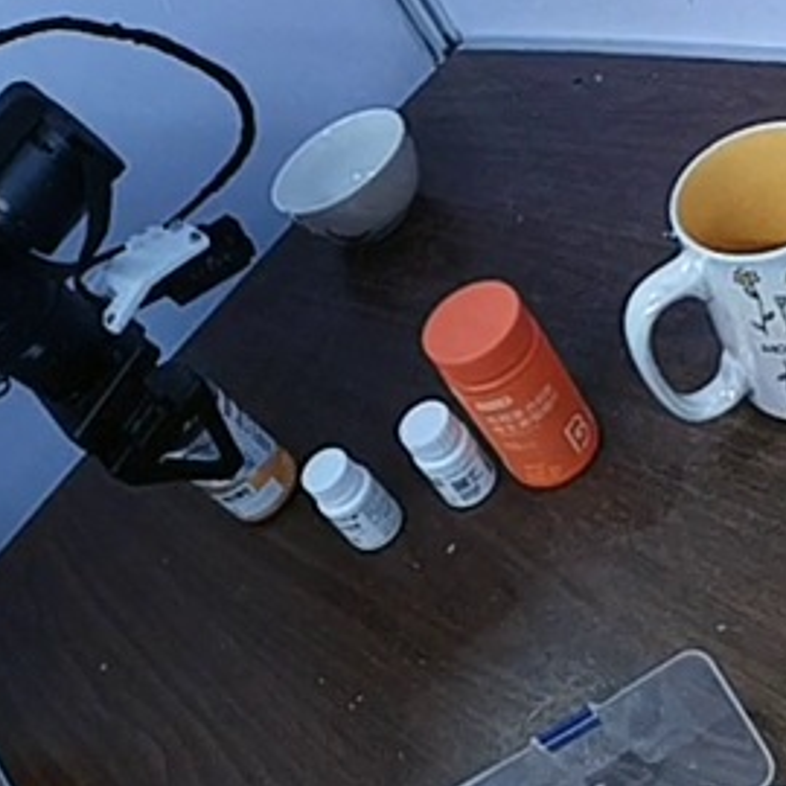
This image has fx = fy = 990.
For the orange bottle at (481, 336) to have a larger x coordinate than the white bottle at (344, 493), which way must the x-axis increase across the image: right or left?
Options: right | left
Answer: right
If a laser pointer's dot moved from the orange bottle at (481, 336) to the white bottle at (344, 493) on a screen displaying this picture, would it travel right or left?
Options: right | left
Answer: left
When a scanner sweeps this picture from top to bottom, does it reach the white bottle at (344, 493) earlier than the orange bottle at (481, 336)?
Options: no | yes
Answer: no
